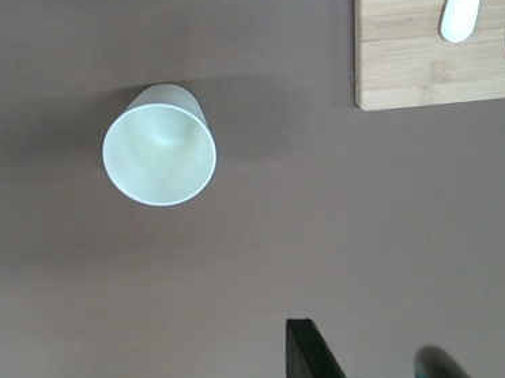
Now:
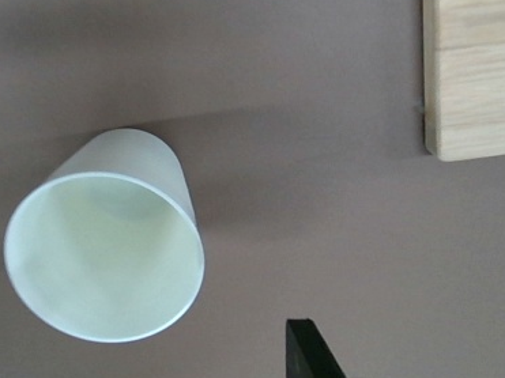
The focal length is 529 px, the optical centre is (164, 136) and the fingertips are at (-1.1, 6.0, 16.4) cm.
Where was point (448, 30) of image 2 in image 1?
[367, 29]
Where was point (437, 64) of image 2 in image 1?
[360, 49]
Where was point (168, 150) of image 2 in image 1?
[194, 98]
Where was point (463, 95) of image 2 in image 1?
[376, 70]
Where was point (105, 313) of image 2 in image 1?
[153, 190]
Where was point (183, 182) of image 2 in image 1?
[205, 117]
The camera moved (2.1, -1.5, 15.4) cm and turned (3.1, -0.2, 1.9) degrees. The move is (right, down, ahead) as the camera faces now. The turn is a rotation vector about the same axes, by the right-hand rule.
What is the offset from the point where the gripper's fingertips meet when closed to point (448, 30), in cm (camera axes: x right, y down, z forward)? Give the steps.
Match in image 1: (367, 29)
Lens distortion: small
With the camera's turn undone = (367, 29) rotated by (-3.1, 0.2, -1.9) degrees = (364, 52)
Shift in x = 364 - 448 = -84 px
Pixels from centre = 364 - 164 = 200 px
Depth = (focal length * move right - pixels from centre * move ahead) / shift = (529 * 2.1 - 200 * 15.4) / (-84) = (1110.9 - 3080) / (-84) = -1969.1 / (-84) = 23.4 cm
Right of the camera = (x - centre x) * depth / focal length = (448 - 164) * 23.4 / 529 = 12.6 cm
Down from the camera = (y - centre y) * depth / focal length = (30 - 136) * 23.4 / 529 = -4.7 cm
Offset = (right, down, depth) - fingertips = (12.6, -4.7, 23.4) - (-1.1, 6.0, 16.4) = (13.7, -10.7, 7.0) cm
Between the fingers? no
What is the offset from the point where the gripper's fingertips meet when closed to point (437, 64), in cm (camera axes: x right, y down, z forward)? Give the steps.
Match in image 1: (360, 49)
Lens distortion: small
With the camera's turn undone = (360, 49) rotated by (-3.1, 0.2, -1.9) degrees = (358, 72)
Shift in x = 358 - 437 = -79 px
Pixels from centre = 358 - 164 = 194 px
Depth = (focal length * move right - pixels from centre * move ahead) / shift = (529 * 2.1 - 194 * 15.4) / (-79) = (1110.9 - 2987.6) / (-79) = -1876.7 / (-79) = 23.8 cm
Right of the camera = (x - centre x) * depth / focal length = (437 - 164) * 23.8 / 529 = 12.3 cm
Down from the camera = (y - centre y) * depth / focal length = (64 - 136) * 23.8 / 529 = -3.2 cm
Offset = (right, down, depth) - fingertips = (12.3, -3.2, 23.8) - (-1.1, 6.0, 16.4) = (13.4, -9.2, 7.4) cm
Between the fingers? no
